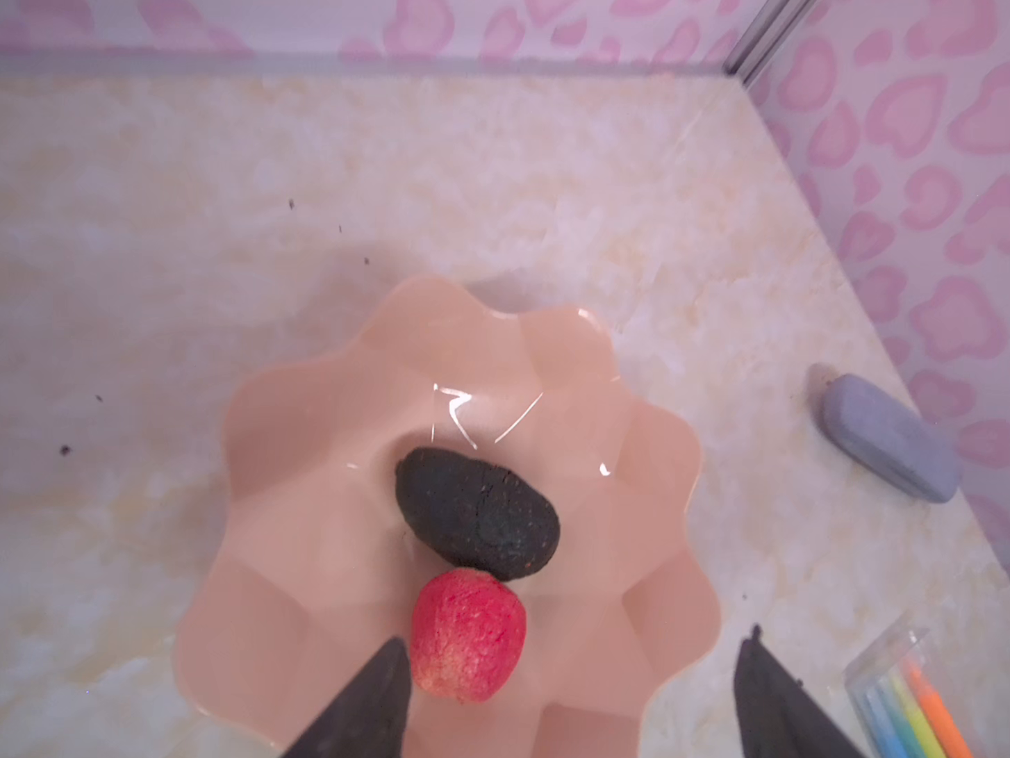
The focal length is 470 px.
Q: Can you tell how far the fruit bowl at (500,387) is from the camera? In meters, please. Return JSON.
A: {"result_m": 0.287}
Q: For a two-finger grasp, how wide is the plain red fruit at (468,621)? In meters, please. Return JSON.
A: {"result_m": 0.053}
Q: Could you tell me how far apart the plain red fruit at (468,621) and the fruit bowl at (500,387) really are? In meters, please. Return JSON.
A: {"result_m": 0.126}
